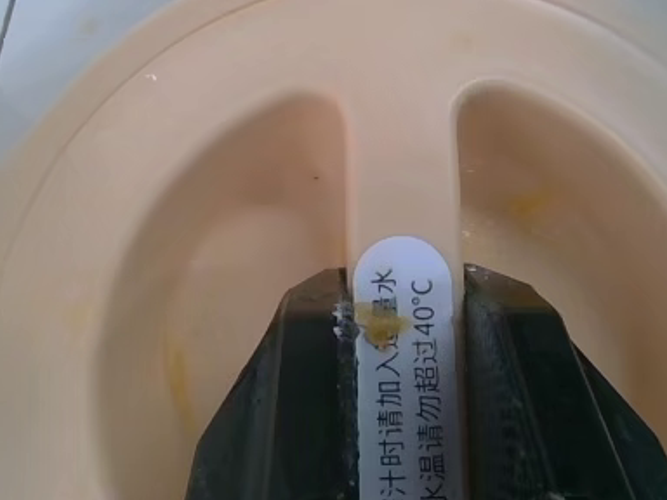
Operator: I want to know how far the flat round cream-yellow lid near (214, 179) is from the camera. A rough figure will do.
Robot: 4in.
Operator: I want to know how far point (575, 89) is from the camera. A rough figure will do.
Robot: 4in.
Operator: I want to know how far point (169, 302) is from the camera. A rough figure will do.
Robot: 5in.
Operator: I want to know how far point (405, 226) is from the camera. A rough figure will do.
Robot: 4in.
Operator: I want to know how far point (259, 127) is from the camera. A rough figure will do.
Robot: 4in.
Operator: I want to know how far point (556, 193) is from the camera. A rough figure will do.
Robot: 5in.
Operator: ok so point (421, 499) and point (124, 101), which one is further away from the camera in this shot
Robot: Point (124, 101).
